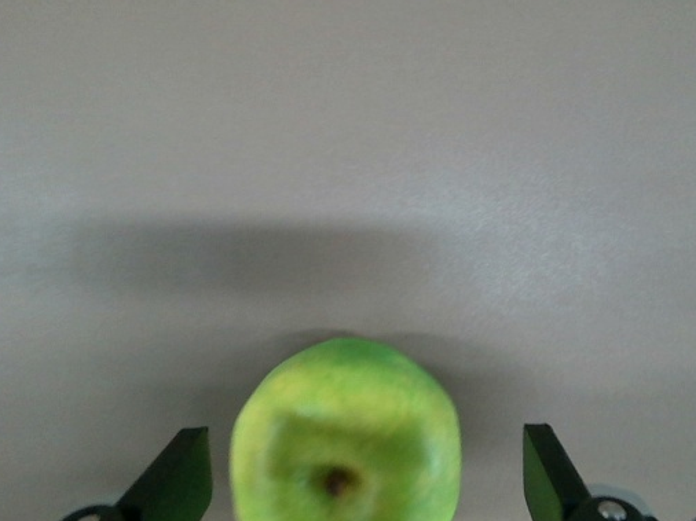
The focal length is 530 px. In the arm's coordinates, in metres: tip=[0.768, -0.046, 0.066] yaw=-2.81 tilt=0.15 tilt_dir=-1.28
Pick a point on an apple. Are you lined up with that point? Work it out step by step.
Apple: pixel (347, 461)
Going straight down, the gripper lands at: (367, 434)
Error right in the image ≈ -0.006 m
Error up in the image ≈ -0.008 m
Image right, in the arm's axes = (cos(yaw), sin(yaw)) = (cos(-2.81), sin(-2.81)) = (-0.946, -0.326)
Image up, in the arm's axes = (-sin(yaw), cos(yaw)) = (0.326, -0.946)
Move = error right · image right + error up · image up = -0.006 · (-0.946, -0.326) + (-0.008) · (0.326, -0.946) = (0.003, 0.010) m
New position = tip + move = (0.768, -0.046) + (0.003, 0.010) = (0.771, -0.036) m
Length of the move = √(0.003² + 0.010²) = 0.010 m
Lined up (within 0.02 m)? 0.010 < 0.02, so yes
